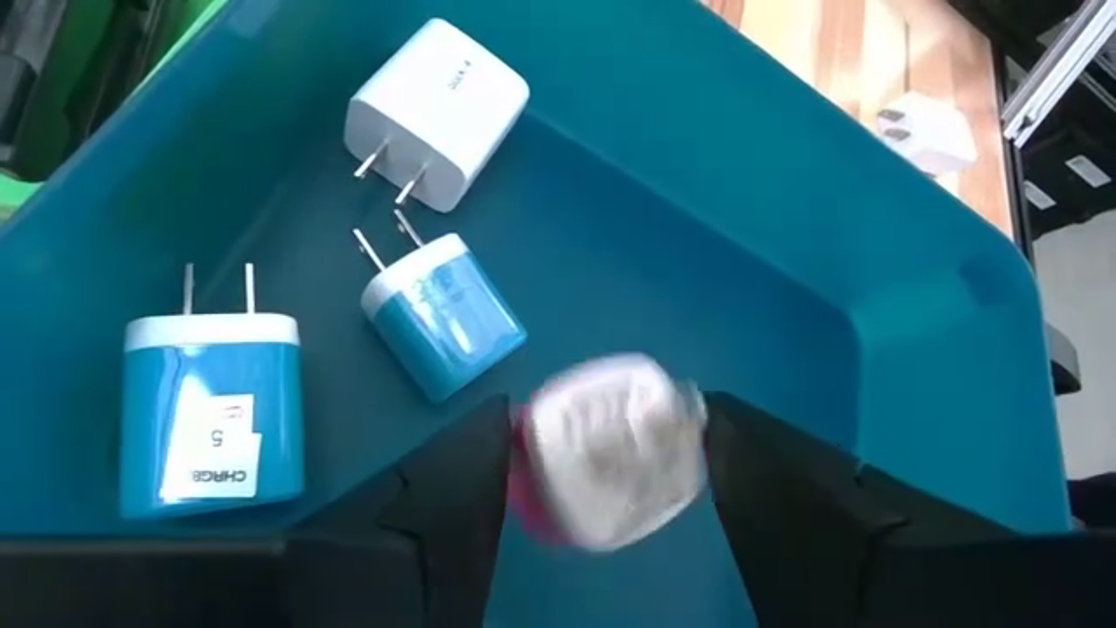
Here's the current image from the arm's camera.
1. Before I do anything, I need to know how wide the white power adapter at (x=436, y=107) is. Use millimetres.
Around 38 mm, I'd say.
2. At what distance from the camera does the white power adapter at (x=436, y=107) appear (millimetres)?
It's roughly 159 mm from the lens.
